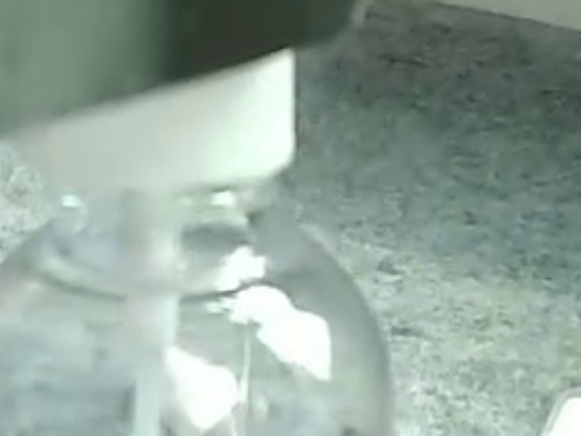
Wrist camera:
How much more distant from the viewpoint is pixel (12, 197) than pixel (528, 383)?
4.4cm
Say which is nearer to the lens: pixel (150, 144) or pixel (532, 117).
pixel (150, 144)
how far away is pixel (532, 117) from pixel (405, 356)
13.9cm
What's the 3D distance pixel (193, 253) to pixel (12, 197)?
25.2cm
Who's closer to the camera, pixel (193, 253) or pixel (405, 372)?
pixel (193, 253)
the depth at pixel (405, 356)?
28.4cm
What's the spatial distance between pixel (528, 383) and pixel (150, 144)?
21.9cm
